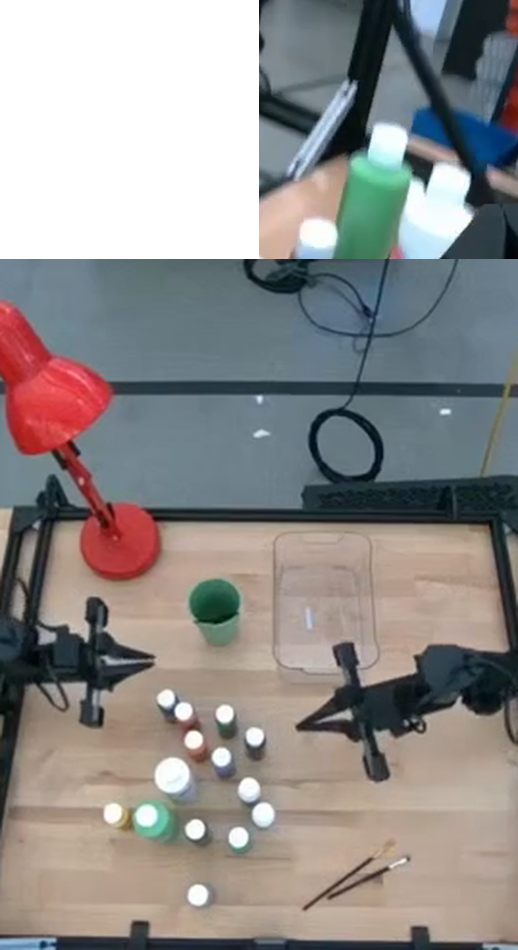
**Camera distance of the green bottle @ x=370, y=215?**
33.8 cm

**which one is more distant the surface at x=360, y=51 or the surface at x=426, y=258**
the surface at x=360, y=51

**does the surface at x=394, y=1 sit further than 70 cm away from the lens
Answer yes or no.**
no

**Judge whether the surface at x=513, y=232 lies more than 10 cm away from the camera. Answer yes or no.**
no

